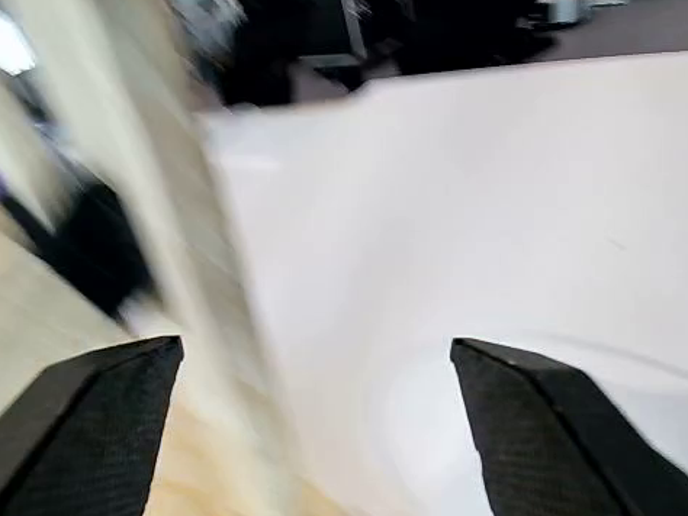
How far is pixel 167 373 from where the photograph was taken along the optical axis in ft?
0.289

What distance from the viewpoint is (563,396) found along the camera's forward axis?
0.065 metres

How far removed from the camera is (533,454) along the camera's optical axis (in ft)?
0.218

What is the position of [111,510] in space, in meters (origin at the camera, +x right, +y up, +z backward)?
(-0.036, -0.039, -0.062)

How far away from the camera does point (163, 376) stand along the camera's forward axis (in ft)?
0.283

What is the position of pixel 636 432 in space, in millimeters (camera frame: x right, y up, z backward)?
(39, -24, -60)

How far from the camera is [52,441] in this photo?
2.01 inches

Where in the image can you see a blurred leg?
(179, 244)

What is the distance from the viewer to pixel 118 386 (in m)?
0.068

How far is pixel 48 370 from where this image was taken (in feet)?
0.216

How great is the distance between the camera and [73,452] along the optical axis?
0.179ft
